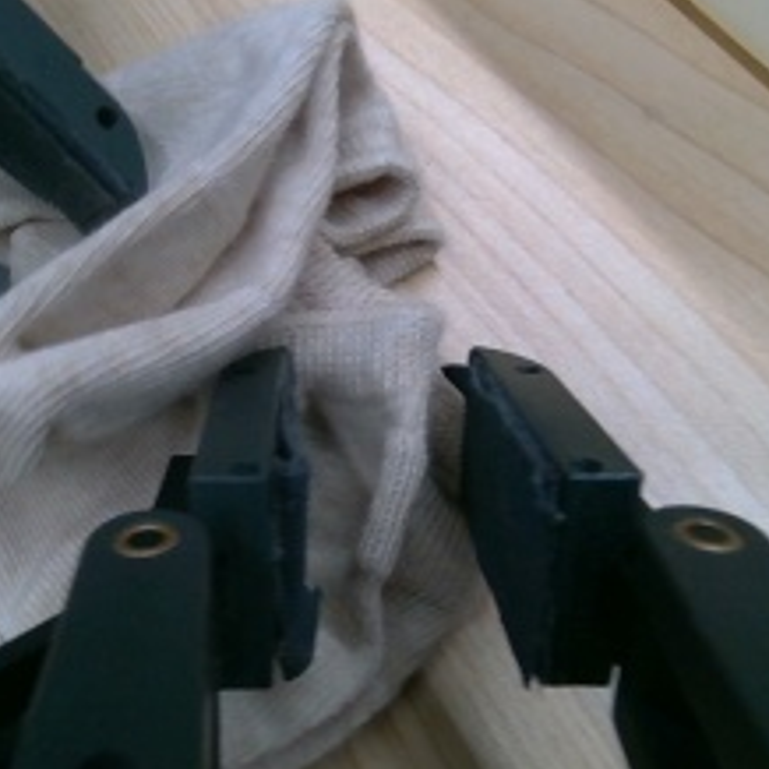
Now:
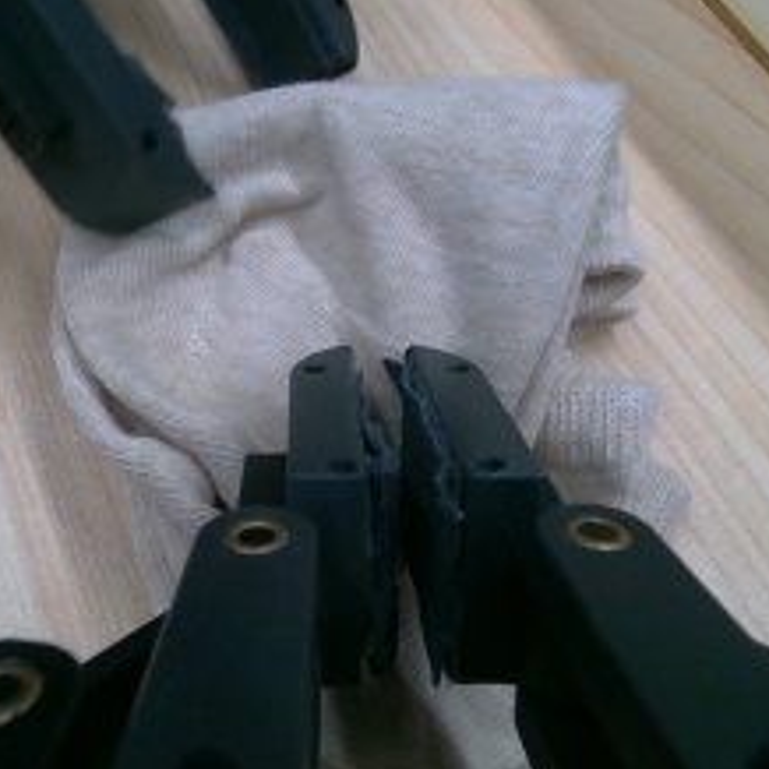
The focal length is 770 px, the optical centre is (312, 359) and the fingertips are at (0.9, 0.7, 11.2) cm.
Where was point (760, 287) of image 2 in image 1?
[616, 184]
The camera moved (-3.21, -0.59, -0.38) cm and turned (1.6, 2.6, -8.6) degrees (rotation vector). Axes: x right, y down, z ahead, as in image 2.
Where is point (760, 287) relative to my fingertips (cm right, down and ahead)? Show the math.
Match in image 1: (616, 184)
Lens distortion: small
Corrected for the turn = (616, 184) rotated by (-1.6, -2.6, 8.6) degrees = (595, 253)
Shift in x = 595 - 760 = -165 px
Pixels from centre = 595 - 312 = 283 px
Depth = (focal length * move right - pixels from centre * move ahead) / shift = (770 * (-3.21) - 283 * (-0.38)) / (-165) = (-2471.7 - (-107.54)) / (-165) = -2364.16 / (-165) = 14.3 cm
Right of the camera = (x - centre x) * depth / focal length = (760 - 312) * 14.3 / 770 = 8.3 cm
Down from the camera = (y - centre y) * depth / focal length = (287 - 359) * 14.3 / 770 = -1.3 cm
Offset = (right, down, depth) - fingertips = (8.3, -1.3, 14.3) - (0.9, 0.7, 11.2) = (7.4, -2.0, 3.1) cm
Between the fingers? no
